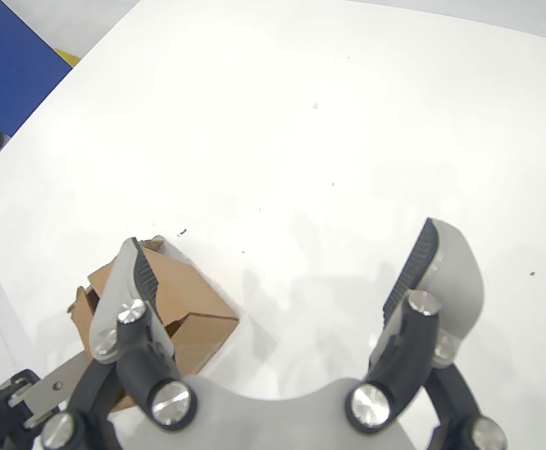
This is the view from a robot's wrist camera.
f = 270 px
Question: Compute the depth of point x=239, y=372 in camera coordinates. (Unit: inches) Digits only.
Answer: 9.0

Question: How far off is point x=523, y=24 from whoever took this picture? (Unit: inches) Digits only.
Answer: 41.4

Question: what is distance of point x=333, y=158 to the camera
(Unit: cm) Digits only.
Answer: 28.0

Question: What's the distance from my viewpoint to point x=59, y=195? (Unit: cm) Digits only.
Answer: 37.9

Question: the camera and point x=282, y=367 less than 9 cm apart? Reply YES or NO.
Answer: NO

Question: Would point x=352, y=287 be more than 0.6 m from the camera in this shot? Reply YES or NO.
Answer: NO

